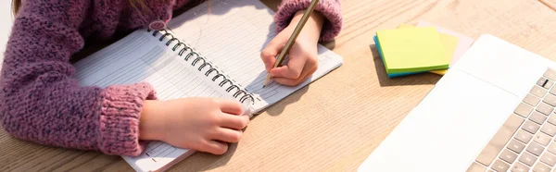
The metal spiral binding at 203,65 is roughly 0.6 inches across.
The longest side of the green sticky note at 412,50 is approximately 3.1 inches.
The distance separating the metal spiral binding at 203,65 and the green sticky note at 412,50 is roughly 9.2 inches.
